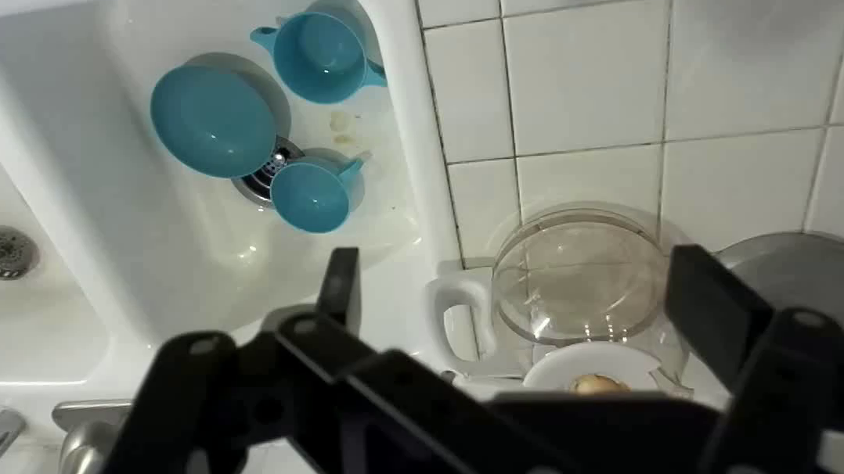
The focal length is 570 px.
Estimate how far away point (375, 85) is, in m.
0.600
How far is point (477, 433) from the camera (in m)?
0.078
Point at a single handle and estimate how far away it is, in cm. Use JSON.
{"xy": [309, 196], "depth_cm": 72.3}
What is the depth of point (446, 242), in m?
0.519
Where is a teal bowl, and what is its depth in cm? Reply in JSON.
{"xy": [214, 122], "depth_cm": 69.0}
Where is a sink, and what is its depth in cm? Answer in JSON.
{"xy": [395, 69], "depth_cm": 43.4}
